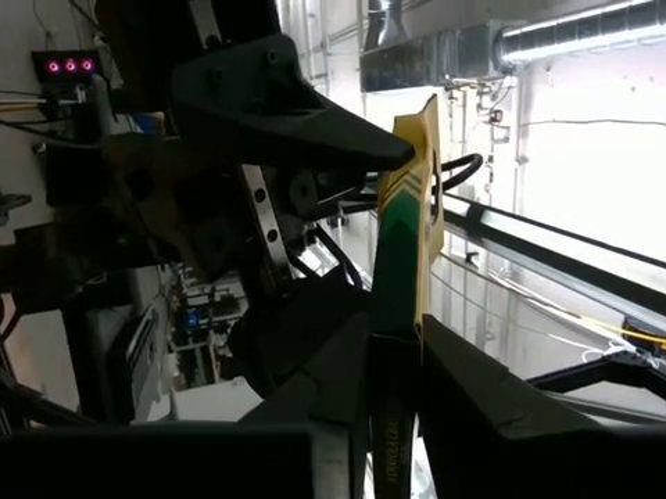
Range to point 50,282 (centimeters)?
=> Depth: 51.6 cm.
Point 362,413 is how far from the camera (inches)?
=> 3.1 in or so.
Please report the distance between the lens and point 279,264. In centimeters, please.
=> It's roughly 21.6 cm from the lens.
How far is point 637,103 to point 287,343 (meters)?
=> Close to 2.912 m.
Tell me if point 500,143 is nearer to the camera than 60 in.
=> No.
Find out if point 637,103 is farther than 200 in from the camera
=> No.
